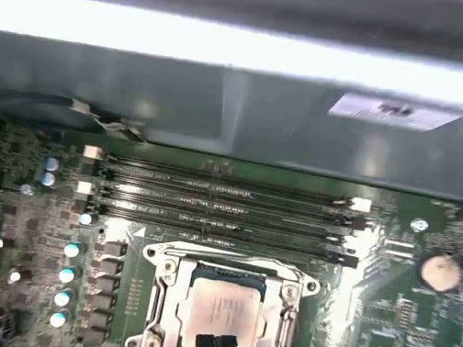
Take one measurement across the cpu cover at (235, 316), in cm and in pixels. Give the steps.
Real span ≈ 8.3 cm
Edge pixels: (150, 299), (294, 328)
Span in pixels = √((294 - 150)² + (328 - 299)²) = 147 px
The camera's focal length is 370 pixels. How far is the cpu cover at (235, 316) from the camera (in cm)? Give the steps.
Depth = focal length × real span / span in pixels = 370 × 8.3 / 147 = 20.9 cm
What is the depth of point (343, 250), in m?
0.20
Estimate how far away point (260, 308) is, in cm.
20.3
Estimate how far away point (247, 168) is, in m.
0.21
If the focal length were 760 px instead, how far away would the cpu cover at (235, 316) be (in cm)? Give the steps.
Depth = focal length × real span / span in pixels = 760 × 8.3 / 147 = 42.9 cm
